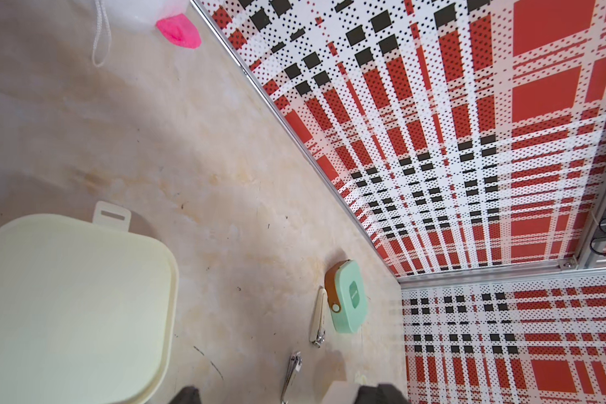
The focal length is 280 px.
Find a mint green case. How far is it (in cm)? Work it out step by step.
Position in the image: (350, 317)
Edges: (346, 333), (355, 261)
Apparent span = sqrt((355 - 346)^2 + (333 - 261)^2) = 73 px
Physical span ≈ 12.5 cm
Distance = focal length * physical span / apparent span = 280 * 12.5 / 73 = 47.9 cm
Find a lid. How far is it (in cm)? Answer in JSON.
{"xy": [59, 355], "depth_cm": 15.1}
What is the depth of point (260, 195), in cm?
35.9
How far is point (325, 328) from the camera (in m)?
0.445
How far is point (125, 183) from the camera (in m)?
0.215
